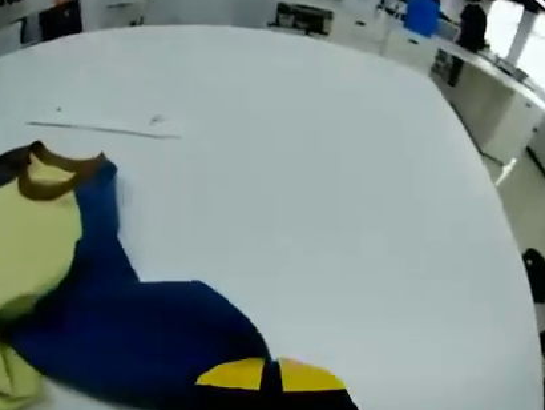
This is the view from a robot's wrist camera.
Query: Find the depth of point x=279, y=320. (Unit: meters)
Result: 0.177 m.
Query: distance from point x=400, y=44 to point x=32, y=268 in meters?
Result: Roughly 2.202 m.
Query: closest to cam between point x=250, y=225 and point x=400, y=44?
Result: Point x=250, y=225, by the look of it.
Query: distance from camera to point x=32, y=268 in meters?
Result: 0.162 m.
